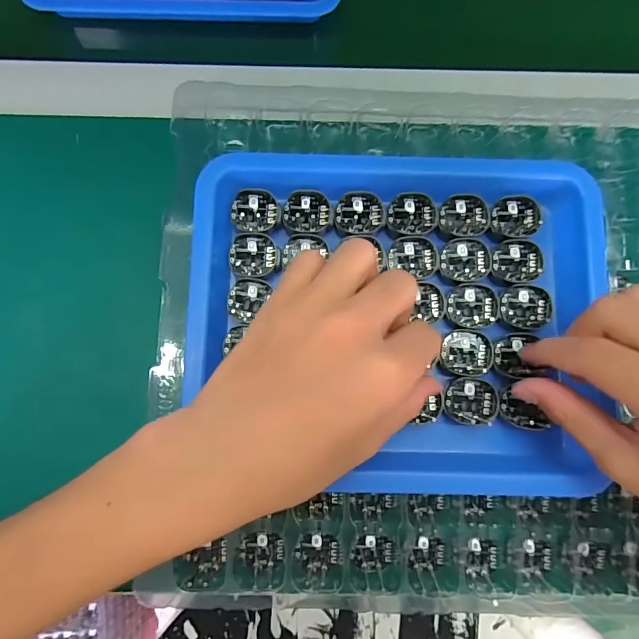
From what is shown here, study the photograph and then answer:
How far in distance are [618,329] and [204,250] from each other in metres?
0.199

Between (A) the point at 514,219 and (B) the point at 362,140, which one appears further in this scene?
(B) the point at 362,140

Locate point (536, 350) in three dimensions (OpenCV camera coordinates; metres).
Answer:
(0.104, 0.015, 0.213)

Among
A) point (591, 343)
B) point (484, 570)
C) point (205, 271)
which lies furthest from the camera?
point (484, 570)

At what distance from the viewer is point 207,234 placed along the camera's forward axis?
0.238 metres

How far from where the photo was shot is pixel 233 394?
16.8cm

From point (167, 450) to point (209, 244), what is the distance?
0.379ft

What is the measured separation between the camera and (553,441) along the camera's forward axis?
0.231m

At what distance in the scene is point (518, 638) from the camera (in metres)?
0.324

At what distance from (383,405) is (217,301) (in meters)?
0.118

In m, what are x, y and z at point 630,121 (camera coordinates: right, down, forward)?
(0.196, -0.125, 0.280)

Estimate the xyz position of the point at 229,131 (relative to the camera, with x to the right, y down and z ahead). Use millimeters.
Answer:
(-60, -125, 295)

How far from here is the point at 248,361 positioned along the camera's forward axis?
0.174 metres

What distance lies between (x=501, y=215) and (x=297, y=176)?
119mm

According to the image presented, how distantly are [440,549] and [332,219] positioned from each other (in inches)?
7.89

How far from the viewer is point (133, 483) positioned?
16.4cm

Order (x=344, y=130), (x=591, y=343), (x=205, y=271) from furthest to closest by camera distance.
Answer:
(x=344, y=130) → (x=205, y=271) → (x=591, y=343)

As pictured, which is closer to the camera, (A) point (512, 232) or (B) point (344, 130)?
(A) point (512, 232)

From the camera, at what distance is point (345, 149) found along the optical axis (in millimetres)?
300

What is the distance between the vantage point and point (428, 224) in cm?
25.4

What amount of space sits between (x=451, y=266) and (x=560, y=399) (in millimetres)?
89

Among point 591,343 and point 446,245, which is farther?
point 446,245

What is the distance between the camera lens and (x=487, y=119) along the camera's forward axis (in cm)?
28.4
